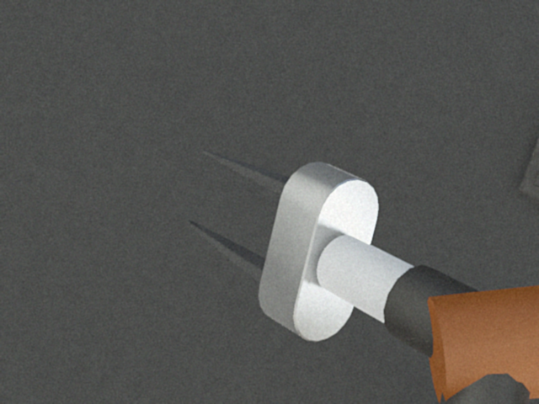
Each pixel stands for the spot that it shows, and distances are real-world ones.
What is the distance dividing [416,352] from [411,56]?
0.294 meters

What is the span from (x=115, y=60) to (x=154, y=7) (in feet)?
0.217

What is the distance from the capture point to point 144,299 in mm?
1125

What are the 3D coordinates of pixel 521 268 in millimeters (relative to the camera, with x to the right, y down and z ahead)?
(247, 65, 1130)

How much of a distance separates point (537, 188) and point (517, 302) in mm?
482

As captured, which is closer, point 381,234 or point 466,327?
point 466,327

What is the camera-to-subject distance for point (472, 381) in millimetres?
654

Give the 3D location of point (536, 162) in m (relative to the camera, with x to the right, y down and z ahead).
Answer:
(0.261, -0.038, 1.130)

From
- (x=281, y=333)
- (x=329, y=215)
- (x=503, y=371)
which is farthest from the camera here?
(x=281, y=333)

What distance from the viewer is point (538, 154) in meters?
1.131

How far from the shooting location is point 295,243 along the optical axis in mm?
778

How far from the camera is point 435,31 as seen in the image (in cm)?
116.2

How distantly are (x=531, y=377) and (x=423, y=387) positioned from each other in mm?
467

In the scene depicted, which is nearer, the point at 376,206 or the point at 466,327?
the point at 466,327

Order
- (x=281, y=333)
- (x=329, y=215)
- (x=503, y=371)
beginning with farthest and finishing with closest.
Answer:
1. (x=281, y=333)
2. (x=329, y=215)
3. (x=503, y=371)

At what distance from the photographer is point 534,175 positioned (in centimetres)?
112.8

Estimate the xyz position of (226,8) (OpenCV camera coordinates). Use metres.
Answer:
(-0.044, -0.195, 1.165)

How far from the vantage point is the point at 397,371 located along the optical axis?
43.95 inches

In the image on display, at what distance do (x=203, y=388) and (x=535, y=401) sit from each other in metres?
0.320

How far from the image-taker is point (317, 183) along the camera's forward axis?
0.773m

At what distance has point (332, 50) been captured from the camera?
1159 millimetres

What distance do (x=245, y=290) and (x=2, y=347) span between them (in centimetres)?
24.1
